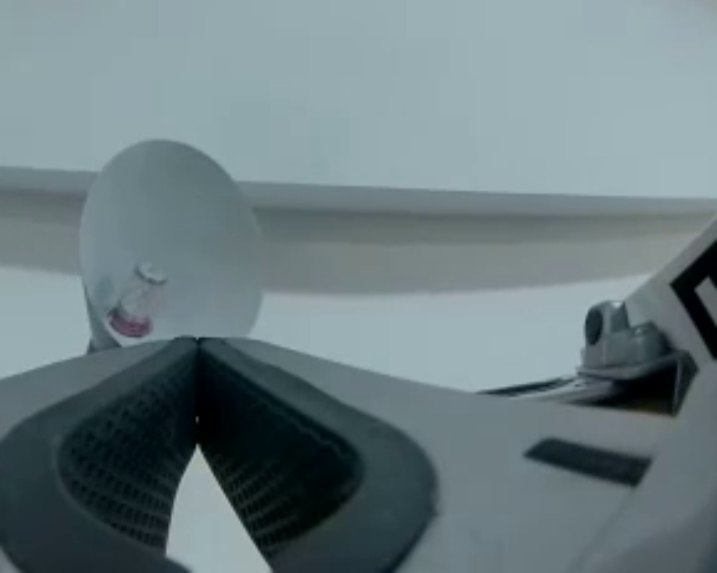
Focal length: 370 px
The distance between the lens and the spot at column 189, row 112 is 19.6 in.
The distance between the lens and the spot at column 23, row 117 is 15.3 in.
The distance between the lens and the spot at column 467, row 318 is 33.0 in.
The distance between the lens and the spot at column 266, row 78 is 21.8 in.
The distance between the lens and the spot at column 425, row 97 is 26.2 in.
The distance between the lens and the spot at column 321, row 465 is 3.3 in.
